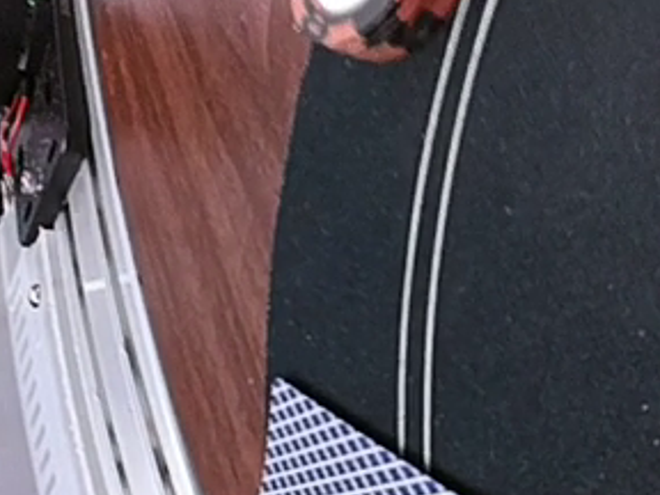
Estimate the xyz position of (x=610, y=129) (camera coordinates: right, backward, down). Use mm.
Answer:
(41, -111, -18)

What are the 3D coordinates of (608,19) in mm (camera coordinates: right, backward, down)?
(42, -113, -37)

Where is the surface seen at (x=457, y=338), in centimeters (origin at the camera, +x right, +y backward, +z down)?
(2.2, -13.1, 1.5)

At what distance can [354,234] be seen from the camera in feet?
0.510

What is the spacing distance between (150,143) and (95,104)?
65 mm

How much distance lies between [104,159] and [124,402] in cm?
9.1

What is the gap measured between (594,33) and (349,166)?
0.061 m

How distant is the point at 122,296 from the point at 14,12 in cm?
16.4

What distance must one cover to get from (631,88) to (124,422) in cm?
19.3

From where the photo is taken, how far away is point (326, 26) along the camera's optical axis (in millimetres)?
148

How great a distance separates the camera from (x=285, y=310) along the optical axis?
0.172m

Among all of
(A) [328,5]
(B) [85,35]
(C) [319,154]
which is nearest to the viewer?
(A) [328,5]

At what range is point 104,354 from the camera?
0.261 meters

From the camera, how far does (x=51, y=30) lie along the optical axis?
33.1cm

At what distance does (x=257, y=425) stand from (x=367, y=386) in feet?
0.149

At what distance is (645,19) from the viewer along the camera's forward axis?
0.353ft

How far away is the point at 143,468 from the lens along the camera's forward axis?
230mm

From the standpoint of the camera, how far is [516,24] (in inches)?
5.05

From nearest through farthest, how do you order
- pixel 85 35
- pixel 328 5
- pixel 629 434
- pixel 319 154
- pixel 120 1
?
pixel 629 434, pixel 328 5, pixel 319 154, pixel 120 1, pixel 85 35

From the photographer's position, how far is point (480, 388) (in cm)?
12.5

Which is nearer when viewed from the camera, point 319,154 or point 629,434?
point 629,434

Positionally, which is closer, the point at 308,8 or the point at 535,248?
the point at 535,248

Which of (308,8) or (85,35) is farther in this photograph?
(85,35)
